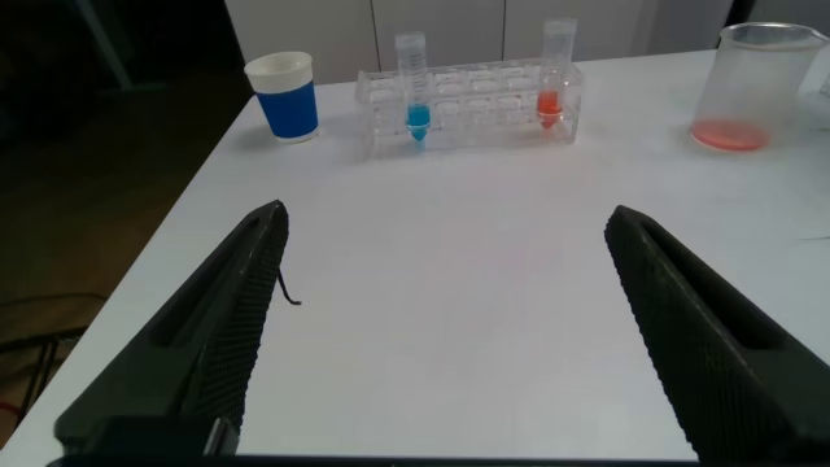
width (the blue-and-white paper cup) (centimeters)	6.3
depth to the blue-and-white paper cup (centimeters)	46.7
the blue-and-white paper cup actual length (centimeters)	10.5
